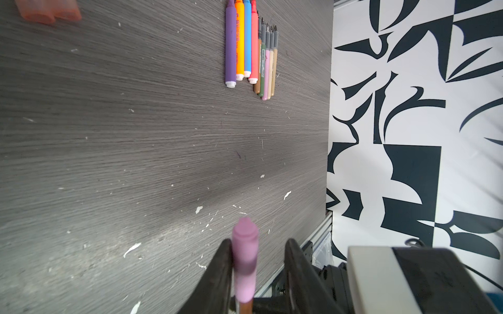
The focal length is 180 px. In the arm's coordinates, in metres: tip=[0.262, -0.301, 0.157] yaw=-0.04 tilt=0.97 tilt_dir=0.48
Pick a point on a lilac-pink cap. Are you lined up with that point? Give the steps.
Lilac-pink cap: pixel (245, 245)
Spot straight below the gripper: (147, 198)
Gap right in the picture: about -0.017 m, ignoring height (the point only appears right of the landing spot because of the viewpoint)
Gap up in the picture: about 0.013 m, ignoring height (the point only appears below the landing spot because of the viewpoint)
Picture right, in the arm's axes = (cos(yaw), sin(yaw)) = (cos(-0.04), sin(-0.04)) = (0.999, -0.040)
Picture up, in the arm's axes = (-sin(yaw), cos(yaw)) = (0.040, 0.999)
Move = gap right * picture right + gap up * picture up = -0.017 * (0.999, -0.040) + 0.013 * (0.040, 0.999) = (-0.016, 0.014) m
Goal = tip + move = (0.262, -0.301) + (-0.016, 0.014) = (0.246, -0.287) m
Length of the move = sqrt((-0.016)^2 + 0.014^2) = 0.021 m
Lined up (within 0.02 m)? 0.021 >= 0.02, so no
